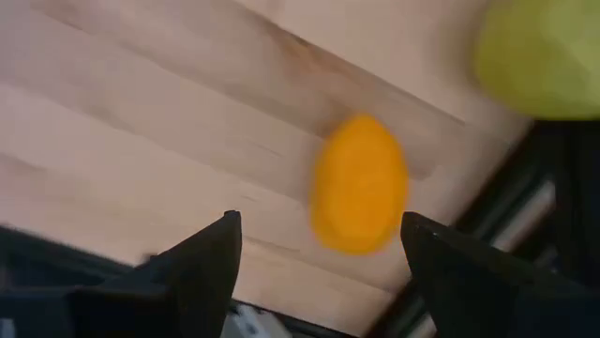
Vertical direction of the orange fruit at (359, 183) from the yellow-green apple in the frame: down
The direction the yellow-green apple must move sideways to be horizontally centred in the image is left.
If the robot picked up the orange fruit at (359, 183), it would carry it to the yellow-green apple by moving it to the right in the frame.
